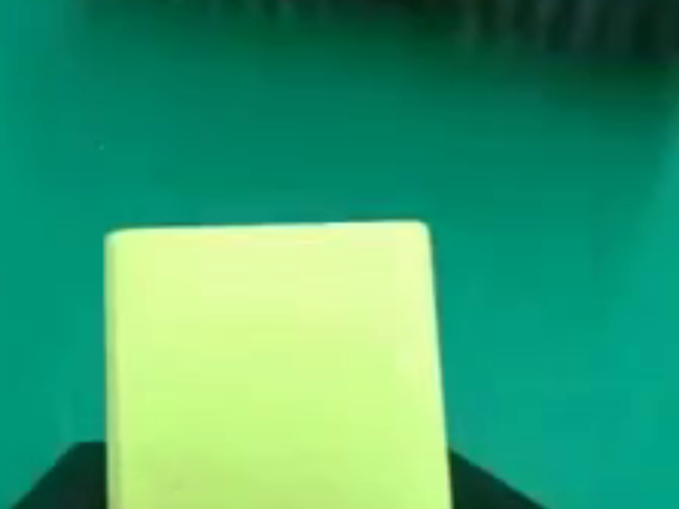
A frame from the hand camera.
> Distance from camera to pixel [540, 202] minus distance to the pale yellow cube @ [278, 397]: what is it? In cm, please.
10
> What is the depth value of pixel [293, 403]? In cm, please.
9
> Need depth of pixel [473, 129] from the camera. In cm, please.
19
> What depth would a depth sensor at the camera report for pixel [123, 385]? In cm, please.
8
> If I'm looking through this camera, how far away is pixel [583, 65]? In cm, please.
20
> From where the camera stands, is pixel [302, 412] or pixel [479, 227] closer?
pixel [302, 412]
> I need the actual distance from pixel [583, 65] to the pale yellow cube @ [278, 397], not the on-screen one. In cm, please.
13
